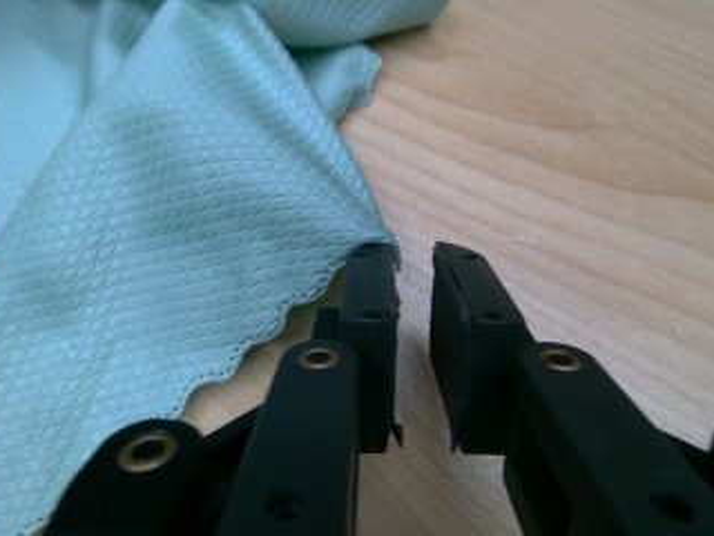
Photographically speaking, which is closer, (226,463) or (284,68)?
(226,463)

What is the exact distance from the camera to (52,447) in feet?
0.303

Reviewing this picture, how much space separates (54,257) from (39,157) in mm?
66

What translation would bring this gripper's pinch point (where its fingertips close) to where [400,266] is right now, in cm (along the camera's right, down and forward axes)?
(-0.1, -0.7, 1.1)

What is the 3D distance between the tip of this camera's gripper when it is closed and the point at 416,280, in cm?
1.2

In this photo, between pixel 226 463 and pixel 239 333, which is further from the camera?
pixel 239 333

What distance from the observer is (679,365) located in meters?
0.112

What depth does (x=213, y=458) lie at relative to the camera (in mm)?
62

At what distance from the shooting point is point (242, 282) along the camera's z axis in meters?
0.100

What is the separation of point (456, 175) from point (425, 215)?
17 mm

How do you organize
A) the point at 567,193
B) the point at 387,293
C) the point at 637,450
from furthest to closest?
1. the point at 567,193
2. the point at 387,293
3. the point at 637,450

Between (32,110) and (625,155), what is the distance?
0.186m

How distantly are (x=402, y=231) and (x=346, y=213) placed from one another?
0.035 m

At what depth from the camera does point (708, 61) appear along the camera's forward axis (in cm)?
16.2

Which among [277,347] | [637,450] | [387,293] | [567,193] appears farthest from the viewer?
[567,193]

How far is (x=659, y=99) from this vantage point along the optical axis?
15.4 centimetres

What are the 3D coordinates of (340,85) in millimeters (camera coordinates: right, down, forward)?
(-5, -57, 153)

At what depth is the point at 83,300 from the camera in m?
0.100

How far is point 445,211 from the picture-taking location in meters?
0.135

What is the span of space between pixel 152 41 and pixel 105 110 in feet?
0.070

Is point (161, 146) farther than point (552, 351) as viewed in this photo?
Yes

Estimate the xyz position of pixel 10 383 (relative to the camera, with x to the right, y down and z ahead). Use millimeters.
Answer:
(-68, 23, 96)

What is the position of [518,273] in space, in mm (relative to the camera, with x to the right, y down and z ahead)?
(42, 1, 125)

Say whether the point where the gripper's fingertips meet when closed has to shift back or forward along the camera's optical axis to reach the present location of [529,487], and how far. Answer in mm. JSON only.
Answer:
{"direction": "back", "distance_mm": 45}

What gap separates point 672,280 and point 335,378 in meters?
0.103

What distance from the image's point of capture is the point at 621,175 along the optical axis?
0.139 metres

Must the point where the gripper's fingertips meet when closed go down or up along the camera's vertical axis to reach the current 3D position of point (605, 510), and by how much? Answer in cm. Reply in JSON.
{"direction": "down", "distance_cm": 1.7}
